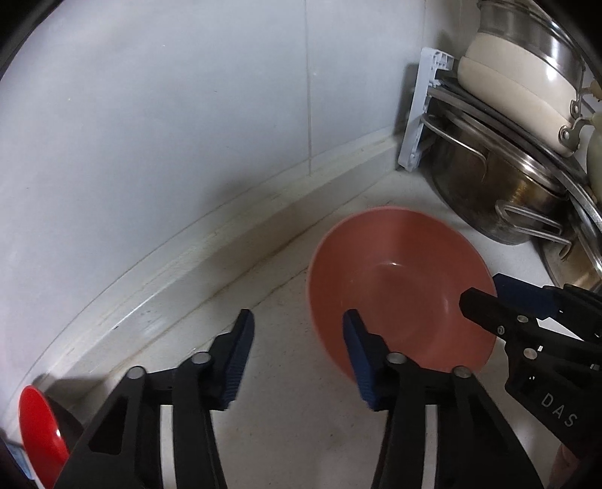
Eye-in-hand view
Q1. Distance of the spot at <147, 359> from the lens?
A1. 0.146 m

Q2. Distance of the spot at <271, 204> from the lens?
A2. 0.173 m

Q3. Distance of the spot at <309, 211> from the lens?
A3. 0.200 m

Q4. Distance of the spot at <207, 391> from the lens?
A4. 0.064 m

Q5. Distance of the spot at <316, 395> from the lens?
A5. 0.135 m

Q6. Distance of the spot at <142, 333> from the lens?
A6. 0.142 m

